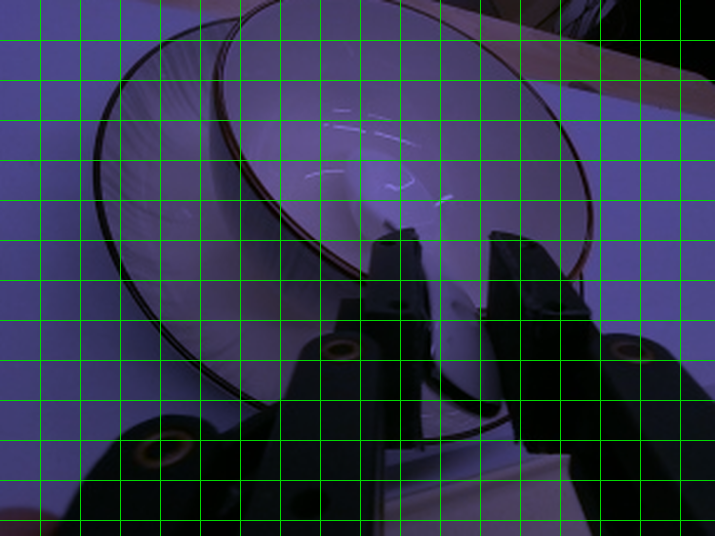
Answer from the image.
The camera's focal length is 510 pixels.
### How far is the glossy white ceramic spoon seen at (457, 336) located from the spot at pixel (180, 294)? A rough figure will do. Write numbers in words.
Ten centimetres

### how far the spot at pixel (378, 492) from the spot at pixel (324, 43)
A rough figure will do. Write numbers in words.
Fifteen centimetres

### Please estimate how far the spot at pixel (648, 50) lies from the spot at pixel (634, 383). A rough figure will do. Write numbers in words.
One hundred forty-two centimetres

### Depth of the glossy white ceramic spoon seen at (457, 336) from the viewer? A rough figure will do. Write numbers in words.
Nine centimetres

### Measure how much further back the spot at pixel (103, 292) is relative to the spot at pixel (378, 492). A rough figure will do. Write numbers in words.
Eleven centimetres

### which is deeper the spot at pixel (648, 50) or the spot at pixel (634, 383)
The spot at pixel (648, 50)

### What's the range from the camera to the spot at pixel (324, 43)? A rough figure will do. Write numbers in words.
Sixteen centimetres

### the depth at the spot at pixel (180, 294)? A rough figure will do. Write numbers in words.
Sixteen centimetres

